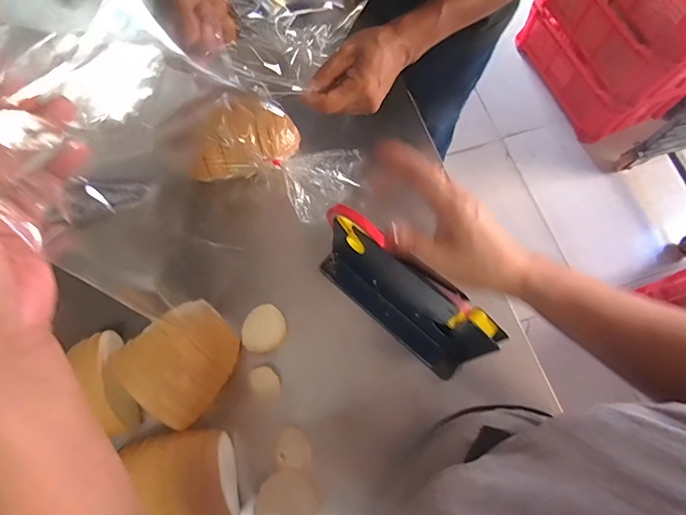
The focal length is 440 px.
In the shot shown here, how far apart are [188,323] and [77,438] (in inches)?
9.72

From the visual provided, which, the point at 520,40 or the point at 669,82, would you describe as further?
the point at 520,40

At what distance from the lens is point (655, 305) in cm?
34.1

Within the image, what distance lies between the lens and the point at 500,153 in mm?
1445

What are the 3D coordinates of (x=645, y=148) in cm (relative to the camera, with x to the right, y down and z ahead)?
(91.5, -33.0, 133.2)

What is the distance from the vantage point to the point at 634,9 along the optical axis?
1.153m

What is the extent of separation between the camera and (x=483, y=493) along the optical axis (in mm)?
261

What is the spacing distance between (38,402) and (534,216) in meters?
1.394

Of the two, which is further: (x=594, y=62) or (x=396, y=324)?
(x=594, y=62)

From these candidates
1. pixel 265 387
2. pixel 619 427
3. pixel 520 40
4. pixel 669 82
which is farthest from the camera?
pixel 520 40

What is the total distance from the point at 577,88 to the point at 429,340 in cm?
122.8

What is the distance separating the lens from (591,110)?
1376mm

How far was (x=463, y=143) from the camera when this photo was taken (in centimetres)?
149.7

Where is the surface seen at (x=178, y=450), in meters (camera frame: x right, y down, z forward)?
(-0.164, 0.192, 0.440)

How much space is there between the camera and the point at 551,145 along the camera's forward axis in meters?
1.436

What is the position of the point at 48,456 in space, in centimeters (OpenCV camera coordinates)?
(-14.9, 10.0, 22.2)

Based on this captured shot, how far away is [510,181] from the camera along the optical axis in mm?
1399

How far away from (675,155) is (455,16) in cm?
121.9

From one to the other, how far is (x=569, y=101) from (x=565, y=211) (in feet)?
1.217

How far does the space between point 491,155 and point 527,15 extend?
48.2 cm

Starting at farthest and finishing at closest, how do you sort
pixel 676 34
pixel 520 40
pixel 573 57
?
pixel 520 40, pixel 573 57, pixel 676 34

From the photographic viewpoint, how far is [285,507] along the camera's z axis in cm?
47.4

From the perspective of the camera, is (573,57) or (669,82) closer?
(669,82)
